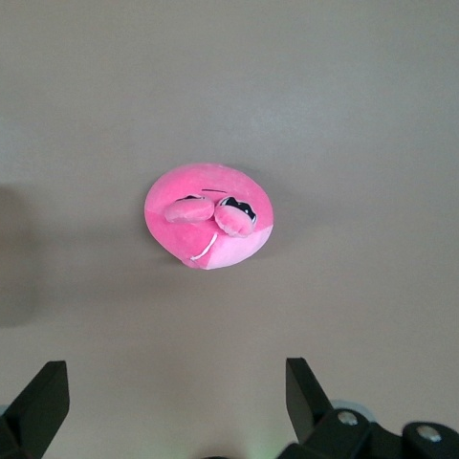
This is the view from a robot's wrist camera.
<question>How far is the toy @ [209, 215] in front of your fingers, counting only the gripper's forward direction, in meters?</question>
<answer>To be level with the toy @ [209, 215], the gripper must still advance 0.294 m.</answer>
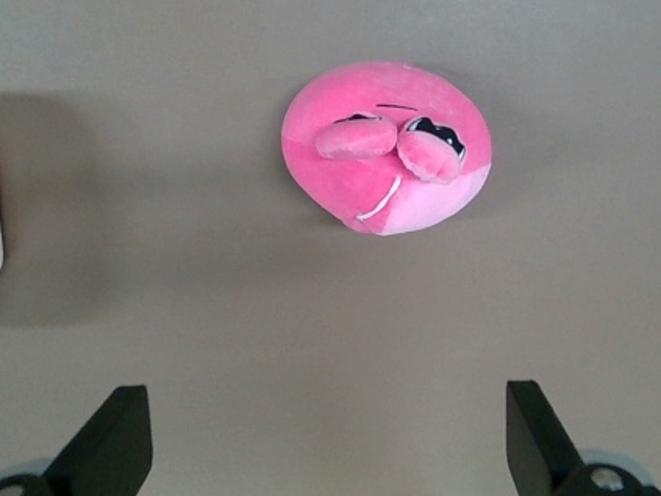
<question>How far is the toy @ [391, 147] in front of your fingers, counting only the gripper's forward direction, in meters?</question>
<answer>To be level with the toy @ [391, 147], the gripper must still advance 0.300 m.</answer>
